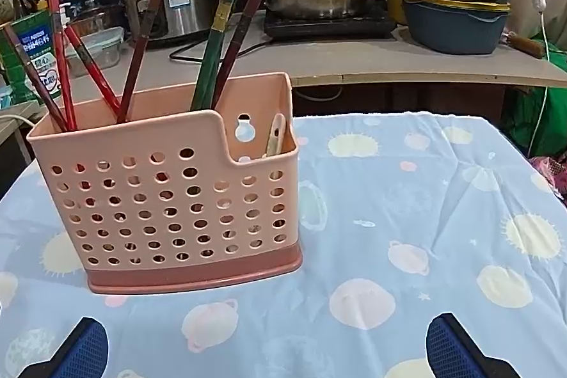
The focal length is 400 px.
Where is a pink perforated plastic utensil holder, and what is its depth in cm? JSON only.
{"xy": [167, 201], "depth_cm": 26.3}
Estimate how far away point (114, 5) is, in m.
0.99
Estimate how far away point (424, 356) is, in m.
0.24
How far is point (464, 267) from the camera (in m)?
0.30
